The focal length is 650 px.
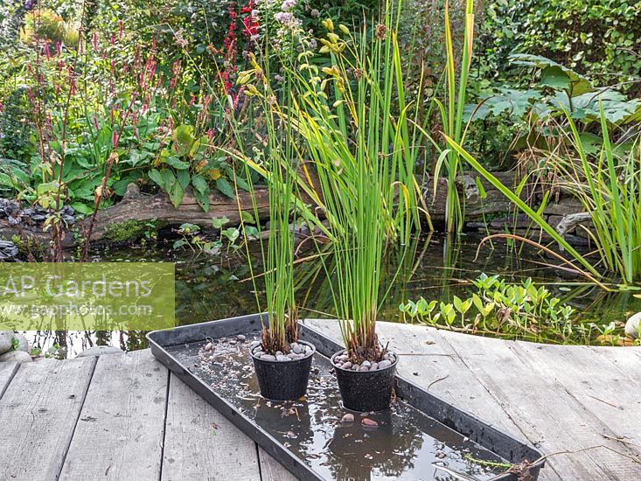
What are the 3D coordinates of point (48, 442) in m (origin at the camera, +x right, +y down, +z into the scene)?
(-0.62, 0.46, 1.47)

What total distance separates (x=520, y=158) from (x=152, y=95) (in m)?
2.80

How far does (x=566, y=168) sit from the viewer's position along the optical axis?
456 cm

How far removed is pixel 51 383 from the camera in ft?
5.90

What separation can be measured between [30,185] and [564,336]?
341 cm

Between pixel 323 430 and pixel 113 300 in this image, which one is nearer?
pixel 323 430

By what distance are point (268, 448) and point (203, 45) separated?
425 cm

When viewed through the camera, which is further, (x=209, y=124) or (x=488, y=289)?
(x=209, y=124)

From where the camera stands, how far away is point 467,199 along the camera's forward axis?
4.99m

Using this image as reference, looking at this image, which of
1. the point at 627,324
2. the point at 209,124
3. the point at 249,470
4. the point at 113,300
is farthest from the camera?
the point at 209,124

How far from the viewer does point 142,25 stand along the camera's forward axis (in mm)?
5434

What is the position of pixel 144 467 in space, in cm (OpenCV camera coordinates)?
(-37, 48, 136)

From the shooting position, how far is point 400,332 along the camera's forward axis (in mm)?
2240

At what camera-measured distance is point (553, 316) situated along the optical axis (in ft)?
8.99

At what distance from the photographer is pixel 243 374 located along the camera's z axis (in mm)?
1763

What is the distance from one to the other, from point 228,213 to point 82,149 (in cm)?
109

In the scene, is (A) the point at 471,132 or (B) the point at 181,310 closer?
(B) the point at 181,310

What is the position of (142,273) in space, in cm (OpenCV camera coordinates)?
(-98, 18, 357)

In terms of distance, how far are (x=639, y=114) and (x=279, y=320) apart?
3.50 metres

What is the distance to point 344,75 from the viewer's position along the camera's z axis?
6.04 feet

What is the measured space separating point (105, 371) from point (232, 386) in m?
0.43

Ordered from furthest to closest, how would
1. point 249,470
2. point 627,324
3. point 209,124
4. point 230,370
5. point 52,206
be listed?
1. point 209,124
2. point 52,206
3. point 627,324
4. point 230,370
5. point 249,470

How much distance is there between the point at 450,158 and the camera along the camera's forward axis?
4116mm
